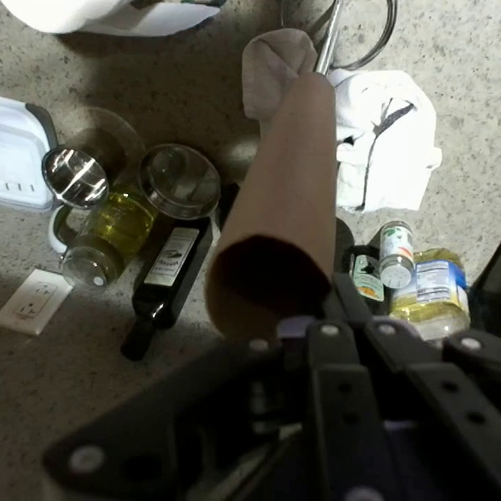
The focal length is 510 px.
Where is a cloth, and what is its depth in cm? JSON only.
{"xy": [280, 54], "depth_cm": 61.7}
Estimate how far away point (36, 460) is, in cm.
54.9
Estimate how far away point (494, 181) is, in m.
0.669
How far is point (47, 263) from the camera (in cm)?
77.8
